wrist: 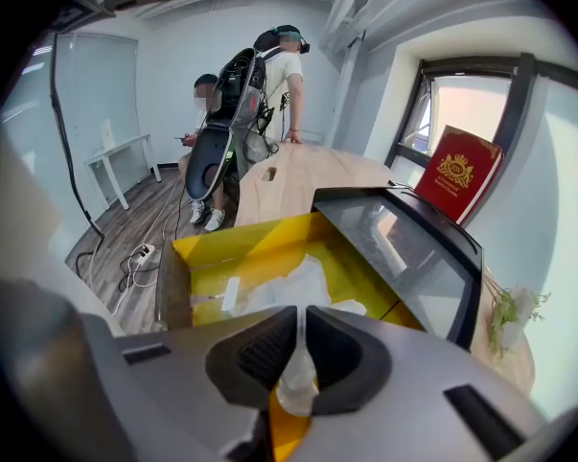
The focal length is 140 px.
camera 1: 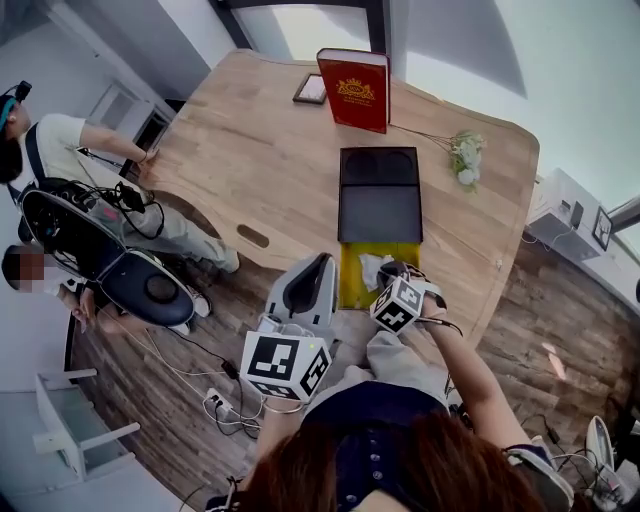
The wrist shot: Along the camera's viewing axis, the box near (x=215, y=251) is 5.9 inches out.
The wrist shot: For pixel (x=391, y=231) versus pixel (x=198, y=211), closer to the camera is pixel (x=391, y=231).
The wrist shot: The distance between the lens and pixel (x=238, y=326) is 2.6 inches.
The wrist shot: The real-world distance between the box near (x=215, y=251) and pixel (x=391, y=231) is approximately 8.1 inches.
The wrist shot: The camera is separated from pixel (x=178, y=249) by 5.0 inches.
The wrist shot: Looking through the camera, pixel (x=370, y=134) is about 39.7 inches away.
